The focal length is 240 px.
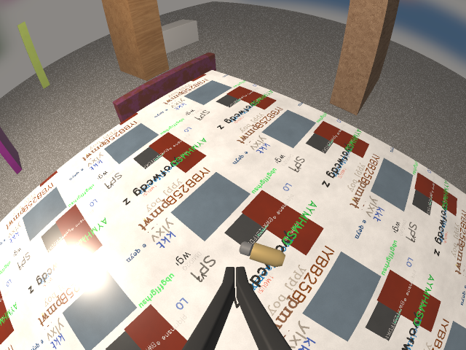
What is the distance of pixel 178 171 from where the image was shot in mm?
345

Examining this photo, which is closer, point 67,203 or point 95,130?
point 67,203

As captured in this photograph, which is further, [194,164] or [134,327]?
[194,164]

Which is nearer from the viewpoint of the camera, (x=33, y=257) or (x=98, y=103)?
(x=33, y=257)

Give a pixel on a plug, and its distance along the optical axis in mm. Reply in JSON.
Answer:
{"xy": [263, 254], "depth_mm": 241}

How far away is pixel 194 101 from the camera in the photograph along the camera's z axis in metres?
0.47

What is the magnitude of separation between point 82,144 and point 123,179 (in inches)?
54.19

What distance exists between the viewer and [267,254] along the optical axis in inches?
9.44

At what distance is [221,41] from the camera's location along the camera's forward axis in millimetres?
2501

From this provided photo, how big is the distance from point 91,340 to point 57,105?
8.056ft

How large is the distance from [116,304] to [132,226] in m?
0.10

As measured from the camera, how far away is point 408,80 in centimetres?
195.2

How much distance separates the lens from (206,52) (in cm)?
227.1

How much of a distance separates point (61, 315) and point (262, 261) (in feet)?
0.85

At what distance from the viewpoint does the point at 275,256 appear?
23.8 centimetres

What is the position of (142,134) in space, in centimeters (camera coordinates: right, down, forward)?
(-16.7, -7.4, 40.6)

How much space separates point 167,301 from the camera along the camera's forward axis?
0.23 m

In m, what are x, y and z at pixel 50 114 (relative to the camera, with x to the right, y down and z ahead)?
(-1.720, -0.566, 1.721)
